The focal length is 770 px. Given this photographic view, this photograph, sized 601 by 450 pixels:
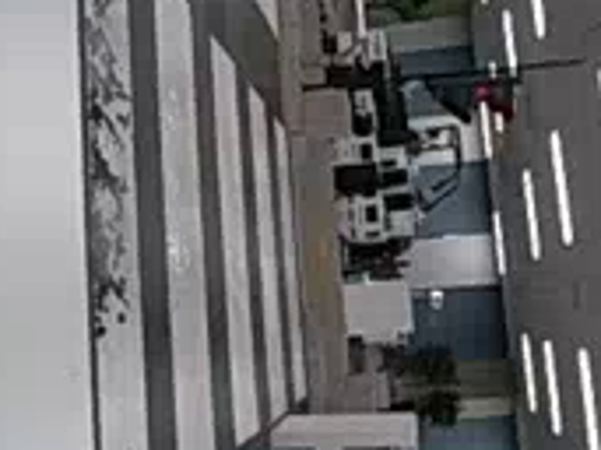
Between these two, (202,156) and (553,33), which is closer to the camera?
(202,156)

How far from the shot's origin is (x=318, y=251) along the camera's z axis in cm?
730.8

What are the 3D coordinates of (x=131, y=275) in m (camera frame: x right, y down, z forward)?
(-0.610, 0.182, 2.718)

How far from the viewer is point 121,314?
2.589m

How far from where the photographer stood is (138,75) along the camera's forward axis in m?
2.993

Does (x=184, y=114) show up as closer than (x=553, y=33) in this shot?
Yes

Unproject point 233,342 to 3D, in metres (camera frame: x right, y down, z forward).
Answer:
(-0.367, 0.632, 4.112)

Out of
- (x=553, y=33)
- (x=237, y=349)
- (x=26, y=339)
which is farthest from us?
(x=553, y=33)

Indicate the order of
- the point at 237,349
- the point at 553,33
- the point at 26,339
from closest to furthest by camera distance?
the point at 26,339 → the point at 237,349 → the point at 553,33

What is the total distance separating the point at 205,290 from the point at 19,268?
314.9 cm

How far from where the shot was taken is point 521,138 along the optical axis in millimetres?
10583

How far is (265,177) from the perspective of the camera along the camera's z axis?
538.4 cm

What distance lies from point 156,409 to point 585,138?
570.4 cm

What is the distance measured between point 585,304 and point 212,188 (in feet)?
17.769

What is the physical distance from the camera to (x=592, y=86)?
6827 millimetres

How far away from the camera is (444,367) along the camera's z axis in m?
14.121

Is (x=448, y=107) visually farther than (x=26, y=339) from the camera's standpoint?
Yes

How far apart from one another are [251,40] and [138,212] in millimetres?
2825

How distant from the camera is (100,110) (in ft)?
8.383

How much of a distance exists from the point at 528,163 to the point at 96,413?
356.45 inches

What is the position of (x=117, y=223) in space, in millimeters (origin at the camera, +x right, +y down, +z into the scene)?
(-642, -7, 2636)

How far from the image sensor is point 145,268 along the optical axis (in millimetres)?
2862

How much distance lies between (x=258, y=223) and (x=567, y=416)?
238.74 inches
